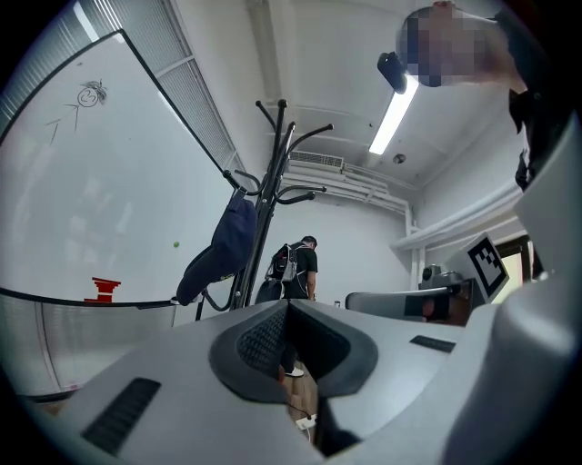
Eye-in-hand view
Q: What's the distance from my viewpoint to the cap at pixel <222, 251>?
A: roughly 24cm
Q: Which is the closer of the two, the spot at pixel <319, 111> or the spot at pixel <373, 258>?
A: the spot at pixel <319, 111>
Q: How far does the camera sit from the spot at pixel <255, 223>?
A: roughly 29cm
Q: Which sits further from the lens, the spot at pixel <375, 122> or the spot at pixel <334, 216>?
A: the spot at pixel <334, 216>
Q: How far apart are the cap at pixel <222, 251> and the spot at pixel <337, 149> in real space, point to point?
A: roughly 266cm
